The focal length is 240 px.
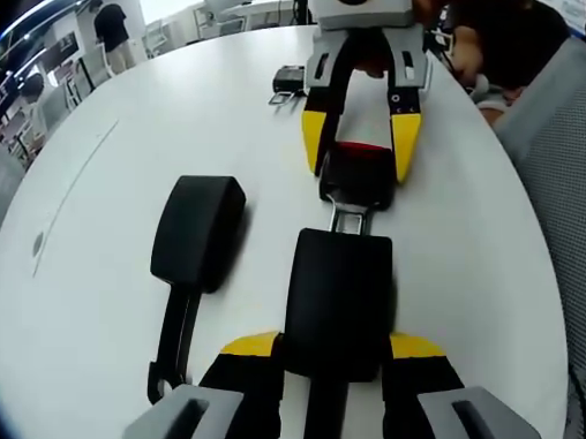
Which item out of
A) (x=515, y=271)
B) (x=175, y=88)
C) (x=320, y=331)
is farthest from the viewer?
(x=175, y=88)

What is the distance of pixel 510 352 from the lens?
8.8cm

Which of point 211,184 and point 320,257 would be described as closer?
point 320,257

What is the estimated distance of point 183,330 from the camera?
12.6cm

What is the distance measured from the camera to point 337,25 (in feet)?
0.499

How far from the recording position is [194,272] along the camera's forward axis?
0.127 metres

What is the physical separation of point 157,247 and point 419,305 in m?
0.159

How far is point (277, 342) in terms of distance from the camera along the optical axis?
0.312 feet

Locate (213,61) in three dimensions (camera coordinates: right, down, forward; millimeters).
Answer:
(-165, -301, 385)

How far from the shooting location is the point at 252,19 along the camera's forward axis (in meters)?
1.635

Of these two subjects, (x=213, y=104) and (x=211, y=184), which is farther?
(x=213, y=104)

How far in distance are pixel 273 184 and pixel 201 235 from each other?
0.233ft

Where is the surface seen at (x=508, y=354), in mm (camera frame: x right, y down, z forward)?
(127, 85, 88)

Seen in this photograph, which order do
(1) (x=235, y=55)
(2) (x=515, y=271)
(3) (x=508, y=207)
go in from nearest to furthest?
(2) (x=515, y=271), (3) (x=508, y=207), (1) (x=235, y=55)

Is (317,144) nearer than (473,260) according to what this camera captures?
No

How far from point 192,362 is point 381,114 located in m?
0.262

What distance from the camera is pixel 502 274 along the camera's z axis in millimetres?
116

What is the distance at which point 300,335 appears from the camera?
9.4cm

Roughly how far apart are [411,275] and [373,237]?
1.80 inches

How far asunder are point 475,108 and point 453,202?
0.184 meters

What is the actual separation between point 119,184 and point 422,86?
29.4 cm

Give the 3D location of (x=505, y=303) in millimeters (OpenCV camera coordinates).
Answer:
(134, 56, 106)

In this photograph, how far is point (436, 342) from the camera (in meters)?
0.105
